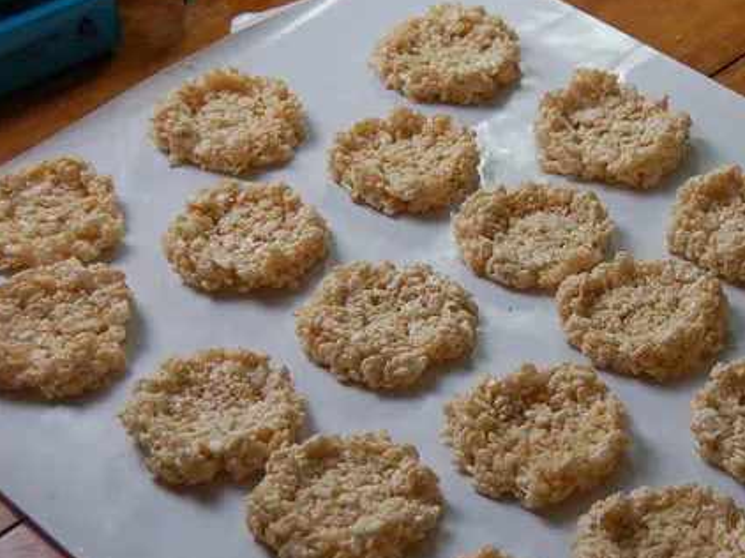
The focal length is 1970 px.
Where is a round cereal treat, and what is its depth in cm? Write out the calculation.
Location: (343, 504)
Edge pixels: (246, 518), (440, 493)
Apparent size = √((440 − 246)² + (518 − 493)²) = 196 px
Physical size ≈ 8.5 cm
Distance from the camera = focal length × physical size ÷ apparent size = 1970 × 8.5 ÷ 196 = 85.4 cm
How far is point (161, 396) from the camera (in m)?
0.90
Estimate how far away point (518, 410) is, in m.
0.90
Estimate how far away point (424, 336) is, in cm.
92.5
